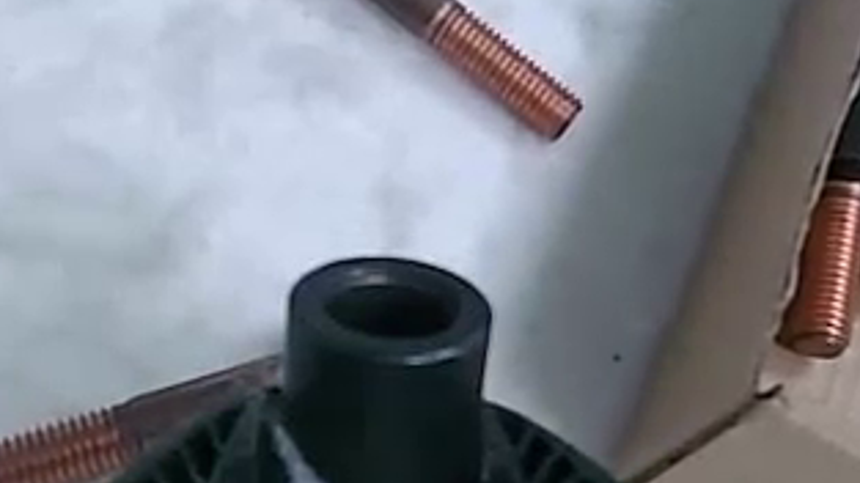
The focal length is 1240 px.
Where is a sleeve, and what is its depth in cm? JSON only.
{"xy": [386, 426], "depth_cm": 11.6}
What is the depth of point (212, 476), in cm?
11.9
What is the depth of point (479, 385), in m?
0.121
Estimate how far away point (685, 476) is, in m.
0.171
